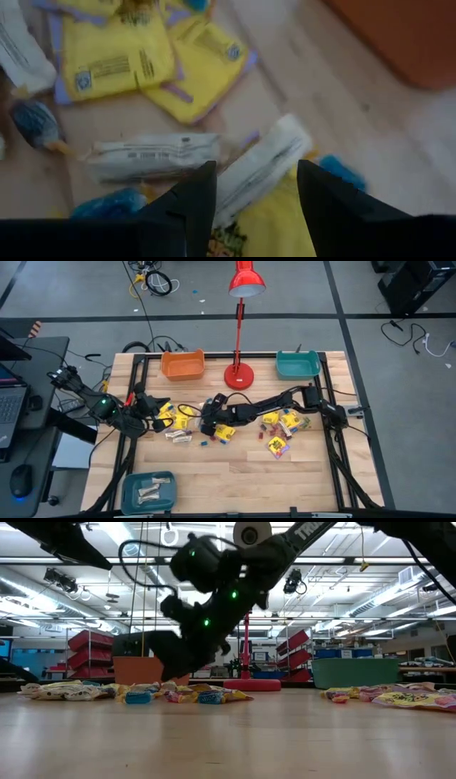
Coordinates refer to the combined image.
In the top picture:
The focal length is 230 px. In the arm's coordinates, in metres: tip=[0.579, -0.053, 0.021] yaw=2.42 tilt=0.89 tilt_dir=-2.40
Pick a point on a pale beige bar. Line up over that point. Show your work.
Pale beige bar: at (260, 170)
Going straight down, the gripper lands at: (247, 175)
Error right in the picture: about 0.007 m
Error up in the picture: about 0.004 m
Picture right, in the arm's axes = (cos(yaw), sin(yaw)) = (cos(2.42), sin(2.42)) = (-0.751, 0.661)
Picture up, in the arm's axes = (-sin(yaw), cos(yaw)) = (-0.661, -0.751)
Move = error right * picture right + error up * picture up = 0.007 * (-0.751, 0.661) + 0.004 * (-0.661, -0.751) = (-0.008, 0.002) m
Target = tip + move = (0.579, -0.053) + (-0.008, 0.002) = (0.571, -0.051) m
Distance to move = sqrt((-0.008)^2 + 0.002^2) = 0.008 m
Lined up before moving (within 0.02 m)? 0.008 < 0.02, so yes
